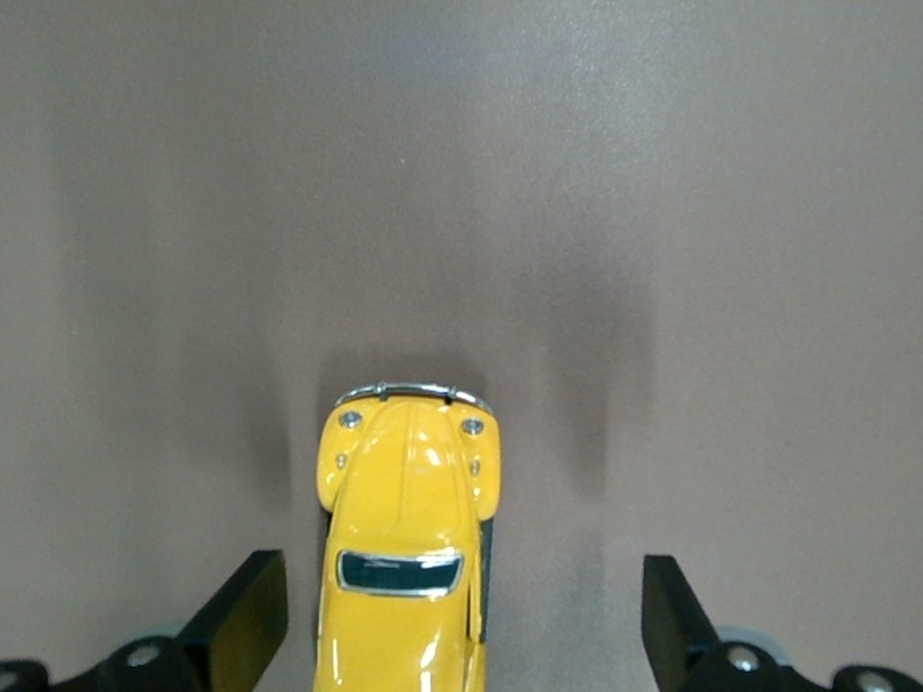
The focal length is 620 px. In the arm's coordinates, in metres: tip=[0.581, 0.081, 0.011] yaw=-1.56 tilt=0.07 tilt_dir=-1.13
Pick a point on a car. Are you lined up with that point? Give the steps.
Car: at (408, 452)
Spot straight below the gripper: (470, 568)
Offset right in the image ≈ -0.015 m
Offset up in the image ≈ 0.034 m
Image right, in the arm's axes = (cos(yaw), sin(yaw)) = (cos(-1.56), sin(-1.56)) = (0.011, -1.000)
Image up, in the arm's axes = (-sin(yaw), cos(yaw)) = (1.000, 0.011)
Move = offset right × image right + offset up × image up = -0.015 × (0.011, -1.000) + 0.034 × (1.000, 0.011) = (0.034, 0.015) m
Goal = tip + move = (0.581, 0.081) + (0.034, 0.015) = (0.615, 0.096) m
Length of the move = √(0.034² + 0.015²) = 0.037 m
Lined up (within 0.02 m)? 0.037 ≥ 0.02, so no
